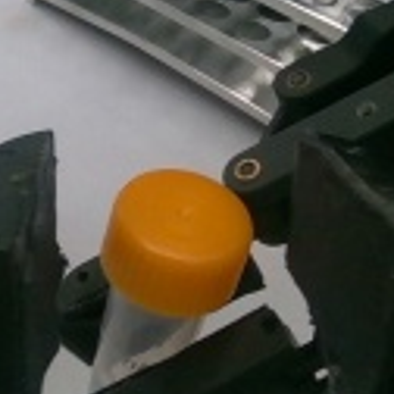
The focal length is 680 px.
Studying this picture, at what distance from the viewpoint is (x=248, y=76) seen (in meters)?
0.348

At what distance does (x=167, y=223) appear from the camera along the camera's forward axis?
0.102 m

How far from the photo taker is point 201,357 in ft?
0.370

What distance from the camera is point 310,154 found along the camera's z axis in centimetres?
9.7

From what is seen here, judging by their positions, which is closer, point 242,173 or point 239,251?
point 239,251

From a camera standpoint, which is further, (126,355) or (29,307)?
(126,355)

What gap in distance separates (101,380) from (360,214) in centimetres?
6.2

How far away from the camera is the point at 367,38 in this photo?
14.1 centimetres

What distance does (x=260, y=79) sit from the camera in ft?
1.139

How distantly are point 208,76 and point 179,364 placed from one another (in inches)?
9.86

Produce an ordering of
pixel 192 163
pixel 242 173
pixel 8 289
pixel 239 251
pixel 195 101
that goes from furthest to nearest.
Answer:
pixel 195 101, pixel 192 163, pixel 242 173, pixel 239 251, pixel 8 289

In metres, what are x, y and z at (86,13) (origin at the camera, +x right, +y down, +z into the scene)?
(-0.062, -0.101, 0.368)

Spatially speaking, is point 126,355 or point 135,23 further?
point 135,23

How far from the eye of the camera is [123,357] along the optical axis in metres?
0.116

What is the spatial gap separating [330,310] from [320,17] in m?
0.228

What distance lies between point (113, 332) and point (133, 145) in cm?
21.4

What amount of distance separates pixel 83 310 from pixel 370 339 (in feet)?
0.214

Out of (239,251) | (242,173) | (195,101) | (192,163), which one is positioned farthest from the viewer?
(195,101)

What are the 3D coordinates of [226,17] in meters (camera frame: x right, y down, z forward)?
(0.014, -0.089, 0.338)

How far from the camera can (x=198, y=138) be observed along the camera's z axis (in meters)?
0.336

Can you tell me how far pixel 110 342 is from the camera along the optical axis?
0.116m

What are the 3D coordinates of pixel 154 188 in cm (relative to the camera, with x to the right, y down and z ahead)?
(-0.7, -0.1, 10.6)
